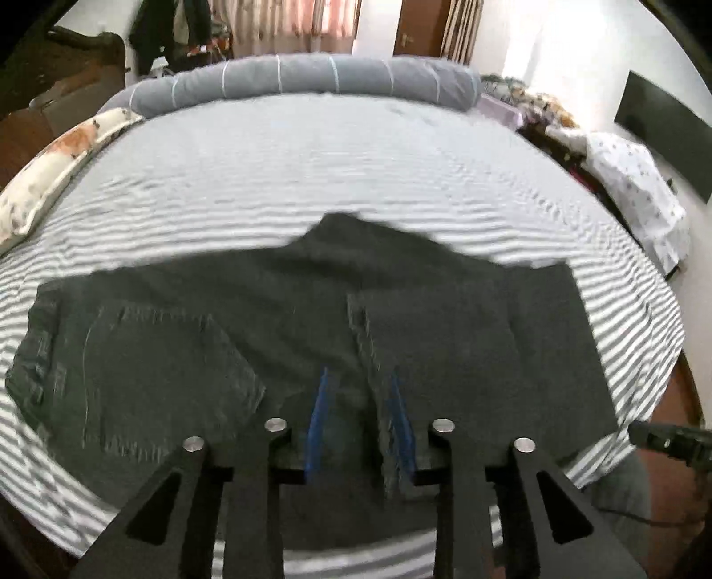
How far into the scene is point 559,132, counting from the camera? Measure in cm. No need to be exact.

117 cm

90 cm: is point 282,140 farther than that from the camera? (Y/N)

N

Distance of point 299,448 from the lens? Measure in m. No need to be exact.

0.07 m

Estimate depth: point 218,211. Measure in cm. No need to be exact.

26 cm

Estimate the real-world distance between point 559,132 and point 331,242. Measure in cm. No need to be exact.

197 cm

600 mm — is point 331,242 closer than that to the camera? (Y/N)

Y

